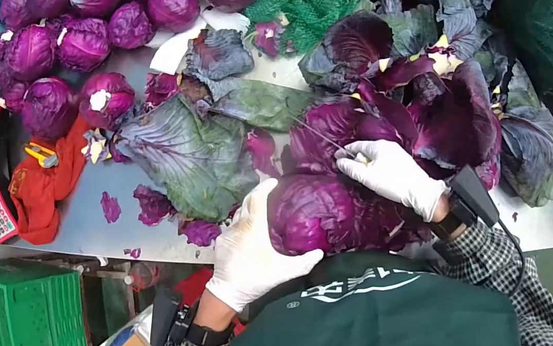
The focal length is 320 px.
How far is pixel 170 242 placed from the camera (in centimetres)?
48.4

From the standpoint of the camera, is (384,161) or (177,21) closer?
(384,161)

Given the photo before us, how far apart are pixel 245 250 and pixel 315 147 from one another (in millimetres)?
175

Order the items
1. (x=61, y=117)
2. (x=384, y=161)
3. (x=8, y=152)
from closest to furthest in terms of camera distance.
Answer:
1. (x=384, y=161)
2. (x=61, y=117)
3. (x=8, y=152)

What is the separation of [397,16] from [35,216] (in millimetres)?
739

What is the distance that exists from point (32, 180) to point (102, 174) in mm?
156

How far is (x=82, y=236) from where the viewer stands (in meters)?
0.507

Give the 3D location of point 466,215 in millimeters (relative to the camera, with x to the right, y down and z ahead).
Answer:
(204, 42, 293)

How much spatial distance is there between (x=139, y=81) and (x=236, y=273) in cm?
40.5

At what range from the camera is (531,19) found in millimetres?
337

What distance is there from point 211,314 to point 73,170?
40.5 centimetres

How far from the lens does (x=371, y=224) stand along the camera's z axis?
1.456 ft

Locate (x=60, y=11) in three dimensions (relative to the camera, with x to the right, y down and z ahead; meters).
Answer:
(-0.409, -0.321, 0.446)

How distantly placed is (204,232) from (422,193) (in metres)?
0.319

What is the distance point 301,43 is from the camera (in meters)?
0.489

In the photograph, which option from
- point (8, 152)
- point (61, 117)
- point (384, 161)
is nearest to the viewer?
point (384, 161)

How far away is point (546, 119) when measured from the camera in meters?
0.343

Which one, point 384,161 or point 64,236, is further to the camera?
point 64,236

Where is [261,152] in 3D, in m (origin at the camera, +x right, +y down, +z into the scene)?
(-0.022, -0.032, 0.484)

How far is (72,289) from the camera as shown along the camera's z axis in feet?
2.537

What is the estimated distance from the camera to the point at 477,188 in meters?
0.289

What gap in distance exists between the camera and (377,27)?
399 millimetres
